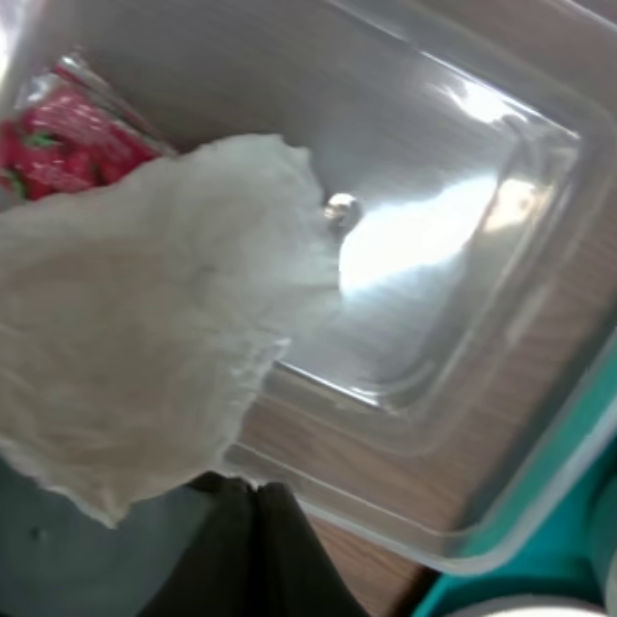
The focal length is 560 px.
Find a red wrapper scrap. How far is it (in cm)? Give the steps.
Pixel: (76, 140)
Endpoints: (23, 198), (118, 99)
Size in the image = √((118 − 23)² + (198 − 99)²) = 137 px
Actual size ≈ 6.3 cm
Depth = focal length × actual size / size in the image = 560 × 6.3 / 137 = 25.8 cm
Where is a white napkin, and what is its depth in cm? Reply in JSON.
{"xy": [199, 242], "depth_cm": 21.1}
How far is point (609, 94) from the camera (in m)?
0.242
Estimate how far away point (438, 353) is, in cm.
28.4
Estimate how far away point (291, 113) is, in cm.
26.1
